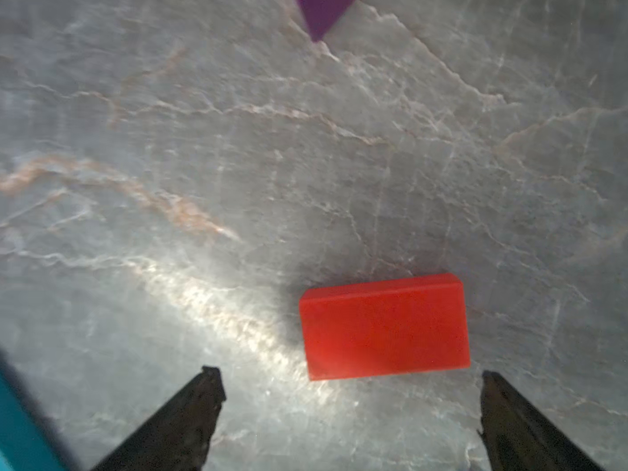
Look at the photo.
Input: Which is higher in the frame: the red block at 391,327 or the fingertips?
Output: the red block at 391,327
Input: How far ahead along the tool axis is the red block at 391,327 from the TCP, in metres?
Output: 0.017
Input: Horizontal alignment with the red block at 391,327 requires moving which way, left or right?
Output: right
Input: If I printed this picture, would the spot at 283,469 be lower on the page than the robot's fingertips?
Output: yes
